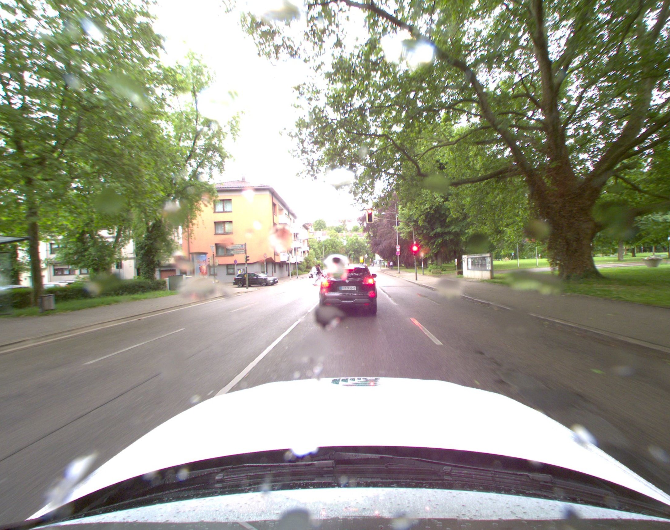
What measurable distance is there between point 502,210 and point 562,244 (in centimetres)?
848

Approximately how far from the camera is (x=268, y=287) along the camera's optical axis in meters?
25.9

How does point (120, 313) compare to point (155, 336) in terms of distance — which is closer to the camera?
point (155, 336)

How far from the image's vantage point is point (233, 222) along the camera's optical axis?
127 feet

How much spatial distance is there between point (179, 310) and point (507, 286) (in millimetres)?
15695

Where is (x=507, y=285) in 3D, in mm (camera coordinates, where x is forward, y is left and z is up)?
(15206, -9114, -1056)

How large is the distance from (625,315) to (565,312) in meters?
1.19

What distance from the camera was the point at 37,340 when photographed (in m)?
7.95

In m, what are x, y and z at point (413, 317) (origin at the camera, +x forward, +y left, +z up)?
(8.50, -2.29, -1.50)

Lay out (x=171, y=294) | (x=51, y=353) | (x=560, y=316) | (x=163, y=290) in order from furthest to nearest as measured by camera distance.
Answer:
1. (x=163, y=290)
2. (x=171, y=294)
3. (x=560, y=316)
4. (x=51, y=353)

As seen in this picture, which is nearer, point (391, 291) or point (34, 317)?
point (34, 317)

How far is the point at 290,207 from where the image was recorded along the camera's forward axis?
51074mm

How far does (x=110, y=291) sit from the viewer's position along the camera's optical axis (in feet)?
60.9

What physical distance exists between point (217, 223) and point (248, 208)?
15.4 ft

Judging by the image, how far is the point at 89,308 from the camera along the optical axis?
43.8 feet

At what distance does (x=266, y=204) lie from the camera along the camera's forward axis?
38.6 m

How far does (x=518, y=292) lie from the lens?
481 inches

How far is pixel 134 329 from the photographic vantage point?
900cm

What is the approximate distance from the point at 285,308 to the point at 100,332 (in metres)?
5.37

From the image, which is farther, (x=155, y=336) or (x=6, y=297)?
(x=6, y=297)

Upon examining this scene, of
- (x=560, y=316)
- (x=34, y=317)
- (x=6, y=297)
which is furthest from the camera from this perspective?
(x=6, y=297)

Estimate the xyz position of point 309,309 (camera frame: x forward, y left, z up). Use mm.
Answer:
(10557, 848, -1544)

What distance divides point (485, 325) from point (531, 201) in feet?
26.1
